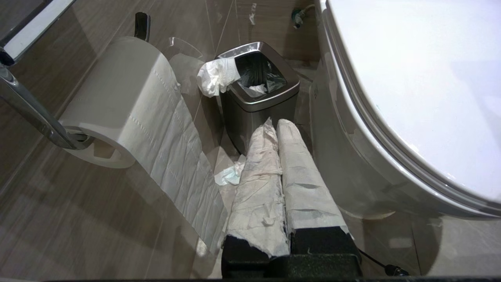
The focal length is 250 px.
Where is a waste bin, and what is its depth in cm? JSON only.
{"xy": [249, 106], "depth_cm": 65.5}
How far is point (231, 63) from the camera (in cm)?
67.0
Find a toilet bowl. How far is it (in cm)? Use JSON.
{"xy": [406, 93], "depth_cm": 41.1}
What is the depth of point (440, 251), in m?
0.687
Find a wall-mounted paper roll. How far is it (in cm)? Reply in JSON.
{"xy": [127, 110], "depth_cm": 20.6}
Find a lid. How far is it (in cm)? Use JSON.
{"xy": [418, 50], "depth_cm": 45.6}
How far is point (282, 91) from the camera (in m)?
0.667
